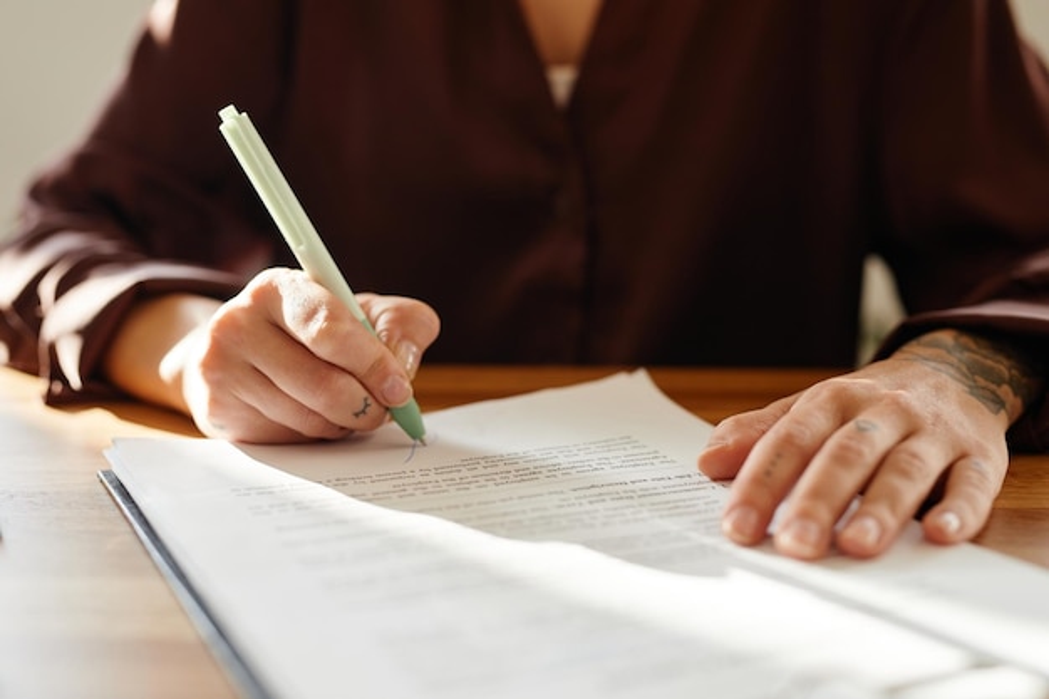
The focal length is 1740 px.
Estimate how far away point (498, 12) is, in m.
0.884
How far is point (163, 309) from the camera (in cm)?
73.8
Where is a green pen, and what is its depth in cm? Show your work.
Pixel: (299, 233)
Opposite edges: (225, 109), (423, 441)
Span in the image = sqrt((423 - 225)**2 + (441 - 109)**2) = 387 px
True span ~ 13.3 cm
Depth = focal length * true span / span in the image = 1740 * 13.3 / 387 = 59.8 cm
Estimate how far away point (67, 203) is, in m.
0.850
